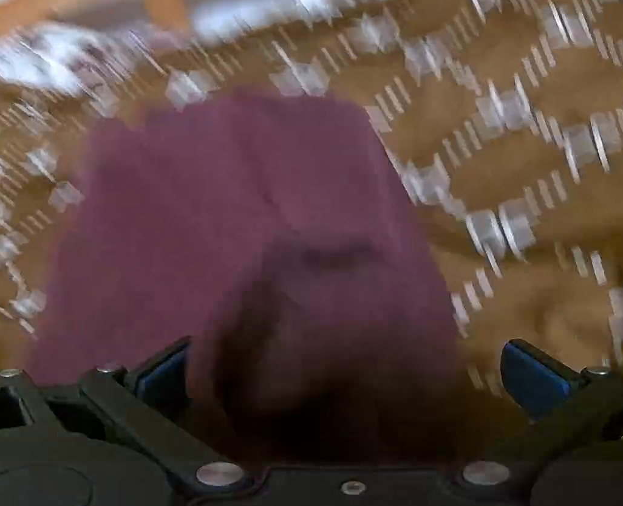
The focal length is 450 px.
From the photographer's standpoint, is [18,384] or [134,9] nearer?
[18,384]

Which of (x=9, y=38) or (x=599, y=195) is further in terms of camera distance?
(x=9, y=38)

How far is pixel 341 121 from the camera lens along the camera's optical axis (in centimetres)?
27.5

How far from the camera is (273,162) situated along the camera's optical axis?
28.2cm

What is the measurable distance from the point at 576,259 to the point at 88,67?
0.541m

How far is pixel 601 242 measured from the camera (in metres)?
0.162

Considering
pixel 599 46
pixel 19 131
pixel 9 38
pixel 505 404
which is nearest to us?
pixel 505 404

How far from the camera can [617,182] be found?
0.173 m

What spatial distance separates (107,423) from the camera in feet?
0.236

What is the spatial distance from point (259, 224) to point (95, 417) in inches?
7.30

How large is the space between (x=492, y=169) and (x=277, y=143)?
0.447ft

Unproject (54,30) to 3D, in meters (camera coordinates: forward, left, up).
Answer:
(0.481, 0.350, 0.288)

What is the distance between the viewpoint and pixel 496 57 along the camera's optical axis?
25.7cm

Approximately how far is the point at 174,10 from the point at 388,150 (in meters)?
0.374

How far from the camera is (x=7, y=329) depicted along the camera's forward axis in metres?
0.277

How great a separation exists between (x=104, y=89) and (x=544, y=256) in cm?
45.7

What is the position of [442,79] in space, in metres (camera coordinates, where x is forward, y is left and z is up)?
(0.281, -0.087, 0.117)

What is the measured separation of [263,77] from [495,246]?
0.229 metres

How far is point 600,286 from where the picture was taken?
0.165 meters

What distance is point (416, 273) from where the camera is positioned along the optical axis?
205mm

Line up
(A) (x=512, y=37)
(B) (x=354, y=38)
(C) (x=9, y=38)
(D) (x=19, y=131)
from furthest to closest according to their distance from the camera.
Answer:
(C) (x=9, y=38) > (D) (x=19, y=131) > (B) (x=354, y=38) > (A) (x=512, y=37)

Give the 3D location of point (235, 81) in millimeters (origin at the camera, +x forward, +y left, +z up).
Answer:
(340, 63, 135)

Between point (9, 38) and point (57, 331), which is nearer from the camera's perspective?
point (57, 331)
